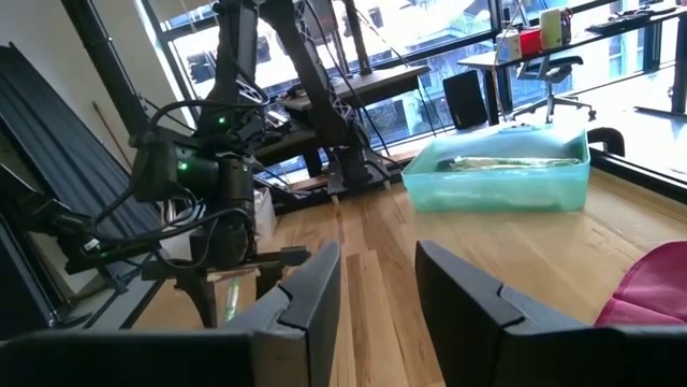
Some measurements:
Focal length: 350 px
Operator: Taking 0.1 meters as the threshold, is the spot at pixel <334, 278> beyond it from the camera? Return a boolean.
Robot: False
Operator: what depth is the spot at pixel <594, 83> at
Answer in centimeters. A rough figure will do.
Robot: I'd say 355 centimeters.
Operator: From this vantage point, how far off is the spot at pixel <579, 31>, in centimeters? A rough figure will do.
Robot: That's 221 centimeters.
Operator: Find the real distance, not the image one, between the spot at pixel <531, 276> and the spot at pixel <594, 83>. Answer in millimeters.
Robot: Roughly 4117 millimeters in a straight line.
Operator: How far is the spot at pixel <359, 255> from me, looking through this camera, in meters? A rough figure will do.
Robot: 0.50 meters or so.
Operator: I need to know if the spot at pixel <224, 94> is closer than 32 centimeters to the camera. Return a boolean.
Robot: False
